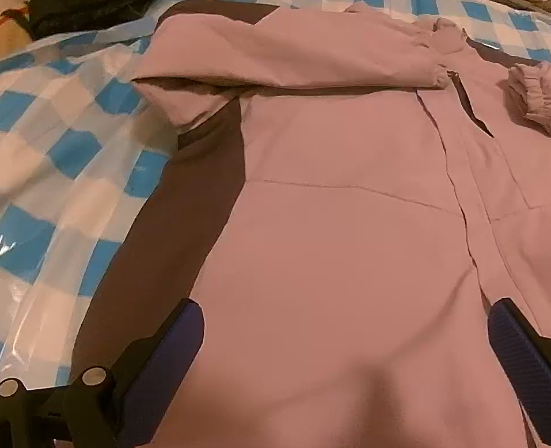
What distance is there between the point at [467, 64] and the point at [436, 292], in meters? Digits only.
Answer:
0.374
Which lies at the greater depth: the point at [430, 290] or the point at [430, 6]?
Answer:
point at [430, 6]
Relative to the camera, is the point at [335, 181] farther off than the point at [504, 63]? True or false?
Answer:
false
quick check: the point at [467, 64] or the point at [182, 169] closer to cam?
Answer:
point at [182, 169]
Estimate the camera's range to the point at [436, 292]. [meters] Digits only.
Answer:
0.220
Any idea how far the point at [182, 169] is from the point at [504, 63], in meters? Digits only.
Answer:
0.478
